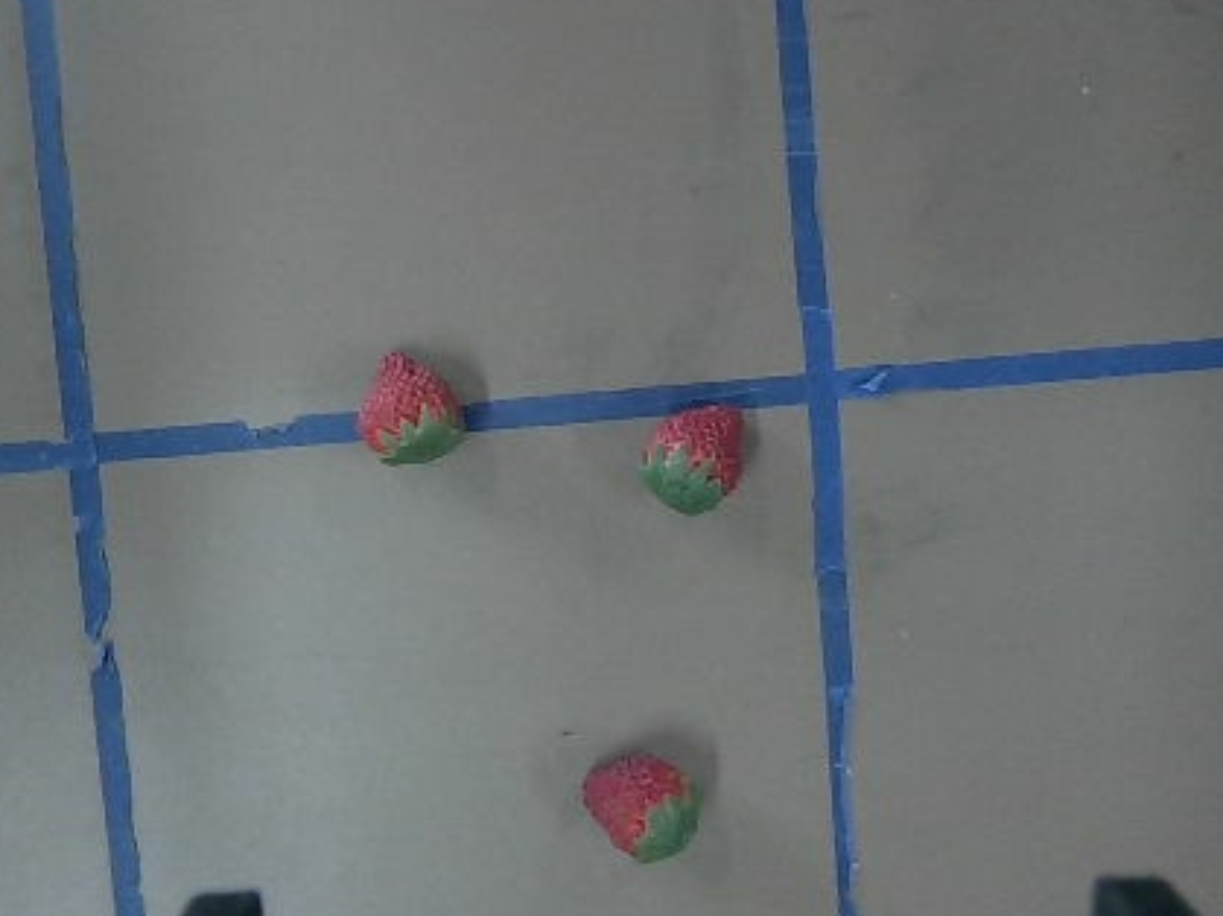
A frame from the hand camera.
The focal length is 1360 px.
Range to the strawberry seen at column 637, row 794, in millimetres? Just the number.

433

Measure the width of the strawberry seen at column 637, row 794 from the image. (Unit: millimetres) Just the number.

31

